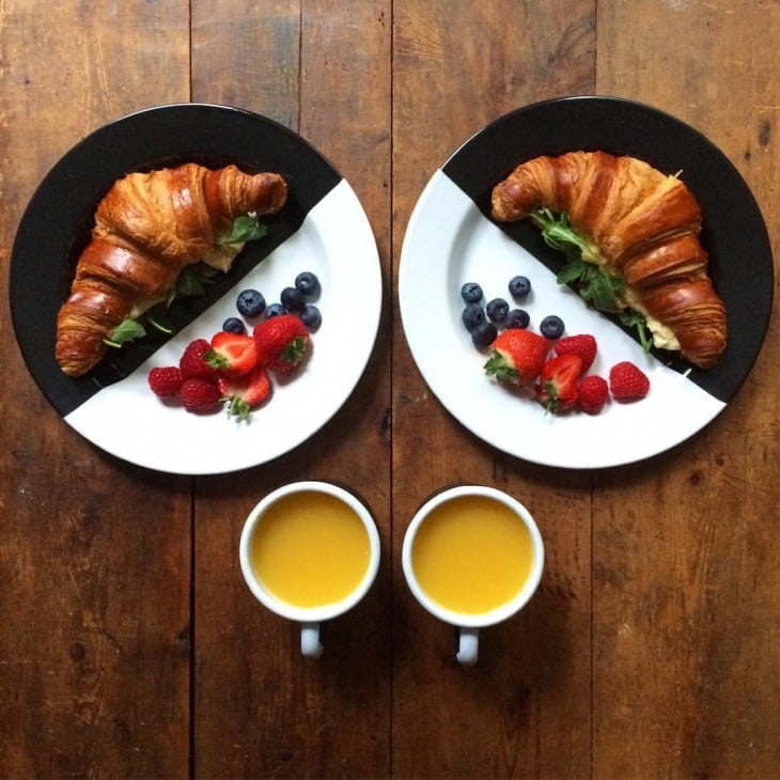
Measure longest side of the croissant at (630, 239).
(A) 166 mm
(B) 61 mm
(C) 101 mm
A
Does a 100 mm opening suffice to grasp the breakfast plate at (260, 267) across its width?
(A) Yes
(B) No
B
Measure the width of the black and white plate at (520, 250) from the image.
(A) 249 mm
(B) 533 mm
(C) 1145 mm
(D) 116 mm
A
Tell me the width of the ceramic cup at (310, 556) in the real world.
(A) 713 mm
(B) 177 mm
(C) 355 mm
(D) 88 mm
D
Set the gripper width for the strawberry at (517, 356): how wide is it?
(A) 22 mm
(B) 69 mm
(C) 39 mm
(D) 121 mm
C
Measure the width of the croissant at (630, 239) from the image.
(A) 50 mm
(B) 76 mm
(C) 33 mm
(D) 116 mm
B
